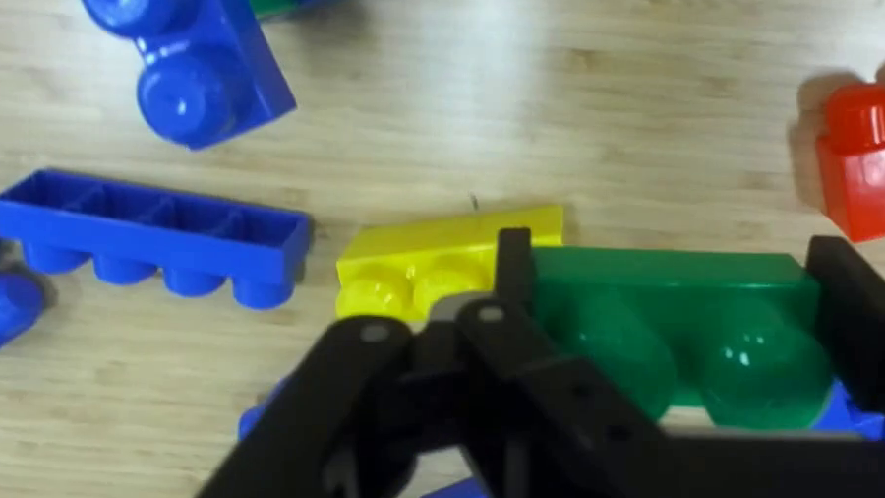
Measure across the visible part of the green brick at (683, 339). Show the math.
Real span ≈ 3.2 cm
Edges: (681, 406), (687, 252)
Span in pixels = √((687 - 681)² + (406 - 252)²) = 154 px
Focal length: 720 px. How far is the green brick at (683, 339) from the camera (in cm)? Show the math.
Distance from the camera = focal length · real span / span in pixels = 720 · 3.2 / 154 = 15.0 cm
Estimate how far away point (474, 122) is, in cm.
31.6
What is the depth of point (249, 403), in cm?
36.7
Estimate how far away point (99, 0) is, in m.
0.190
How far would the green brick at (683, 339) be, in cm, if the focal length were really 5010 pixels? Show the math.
Distance from the camera = focal length · real span / span in pixels = 5010 · 3.2 / 154 = 104.1 cm
